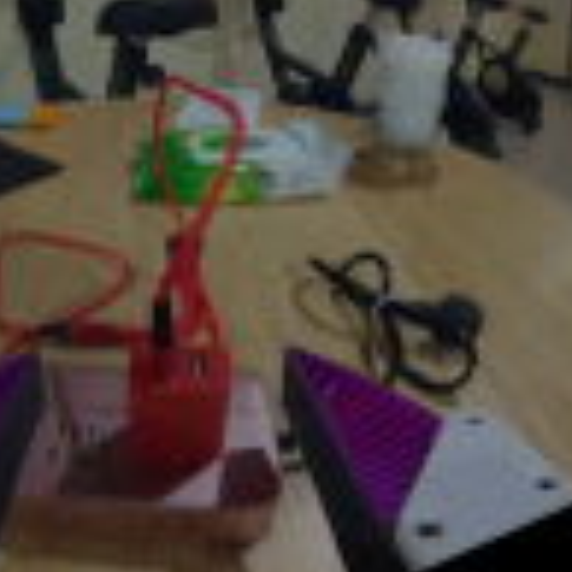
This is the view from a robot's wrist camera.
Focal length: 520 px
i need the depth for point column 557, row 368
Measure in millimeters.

Roughly 318 mm.

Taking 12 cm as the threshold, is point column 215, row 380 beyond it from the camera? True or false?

True

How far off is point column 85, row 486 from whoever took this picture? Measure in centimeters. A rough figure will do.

Looks like 18 cm.

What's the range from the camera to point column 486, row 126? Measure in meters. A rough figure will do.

It's roughly 2.90 m from the lens.

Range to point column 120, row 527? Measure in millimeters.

I'd estimate 188 mm.

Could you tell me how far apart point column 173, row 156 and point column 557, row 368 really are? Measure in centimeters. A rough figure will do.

Around 39 cm.

